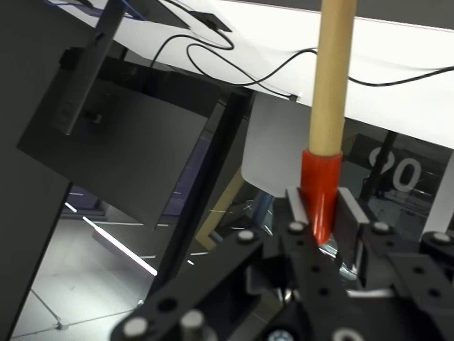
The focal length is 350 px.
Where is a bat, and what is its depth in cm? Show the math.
Location: (329, 94)
Edge pixels: (310, 119), (343, 123)
Size in pixels = √((343 − 310)² + (123 − 119)²) = 33 px
Physical size ≈ 1.5 cm
Depth = focal length × physical size / size in pixels = 350 × 1.5 / 33 = 15.9 cm
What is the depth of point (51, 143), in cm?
101.5
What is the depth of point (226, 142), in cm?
277.9
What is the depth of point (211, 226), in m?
5.567
